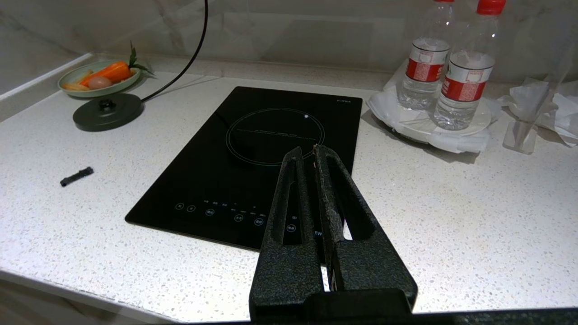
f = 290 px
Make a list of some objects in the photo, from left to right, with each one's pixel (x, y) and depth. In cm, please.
green plate: [74, 76], 78.4 cm
brown egg: [100, 82], 71.0 cm
orange carrot: [117, 71], 74.3 cm
black induction cooktop: [220, 187], 46.5 cm
white round plate: [418, 125], 53.2 cm
clear plastic water bottle: [431, 46], 50.8 cm
clear plastic water bottle: [472, 60], 44.4 cm
clear plastic holder: [520, 136], 54.0 cm
white crumpled plastic bag: [561, 117], 51.5 cm

